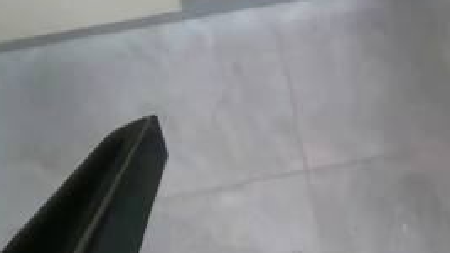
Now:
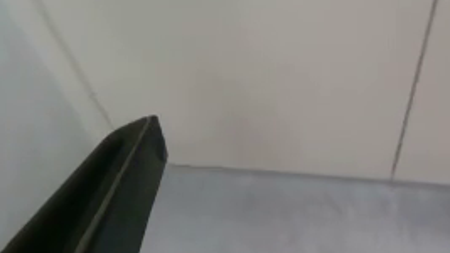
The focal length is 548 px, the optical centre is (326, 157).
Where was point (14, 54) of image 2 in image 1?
out of view
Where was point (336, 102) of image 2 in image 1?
out of view
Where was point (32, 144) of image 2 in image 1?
out of view
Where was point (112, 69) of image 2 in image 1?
out of view
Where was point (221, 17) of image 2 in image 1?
out of view
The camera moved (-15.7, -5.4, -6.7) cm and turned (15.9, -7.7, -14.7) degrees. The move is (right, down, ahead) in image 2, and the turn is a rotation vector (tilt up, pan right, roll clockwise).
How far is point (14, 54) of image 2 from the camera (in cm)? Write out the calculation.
In image 1: out of view, so can't triangulate
Depth: about 57.1 cm
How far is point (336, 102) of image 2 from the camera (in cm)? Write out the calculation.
In image 1: out of view, so can't triangulate
Depth: about 65.7 cm
